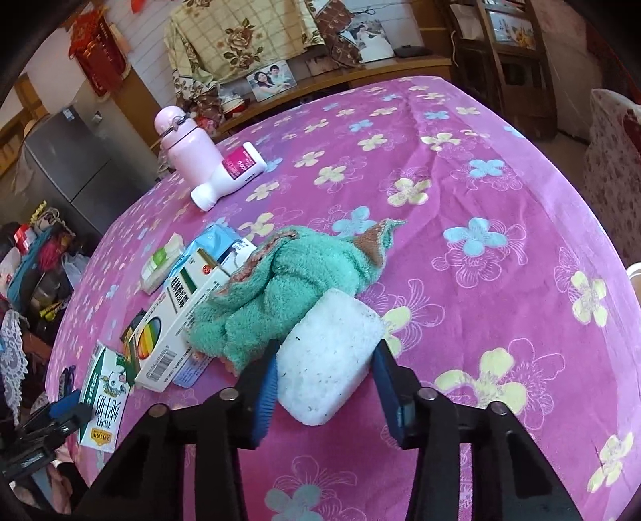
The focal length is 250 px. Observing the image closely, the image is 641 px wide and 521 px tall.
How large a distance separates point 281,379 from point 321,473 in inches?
2.34

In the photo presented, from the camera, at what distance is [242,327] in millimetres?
128

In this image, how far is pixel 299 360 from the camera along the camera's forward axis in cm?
10.1

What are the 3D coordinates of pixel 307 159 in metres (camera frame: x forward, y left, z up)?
(0.290, 0.020, 0.162)

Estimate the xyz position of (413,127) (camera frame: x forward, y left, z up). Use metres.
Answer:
(0.252, -0.115, 0.200)

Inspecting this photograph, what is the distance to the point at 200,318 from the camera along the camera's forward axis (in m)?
0.131

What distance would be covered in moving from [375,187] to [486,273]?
0.411 ft

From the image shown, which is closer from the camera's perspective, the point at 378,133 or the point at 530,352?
the point at 530,352

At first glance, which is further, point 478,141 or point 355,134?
point 355,134

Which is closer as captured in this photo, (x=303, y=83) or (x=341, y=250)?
(x=341, y=250)

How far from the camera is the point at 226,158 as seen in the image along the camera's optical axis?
0.285m

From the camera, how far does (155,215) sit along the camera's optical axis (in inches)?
18.34

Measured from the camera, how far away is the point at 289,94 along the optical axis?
99.4 cm

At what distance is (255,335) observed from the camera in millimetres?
127

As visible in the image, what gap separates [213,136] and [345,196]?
1.338m

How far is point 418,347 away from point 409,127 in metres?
0.277

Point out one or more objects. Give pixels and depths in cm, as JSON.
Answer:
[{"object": "white sponge block", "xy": [331, 361], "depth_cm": 9.9}, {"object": "green towel", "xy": [297, 289], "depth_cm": 12.0}, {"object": "tablecloth", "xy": [481, 200], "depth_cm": 15.5}]

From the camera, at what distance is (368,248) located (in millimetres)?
127
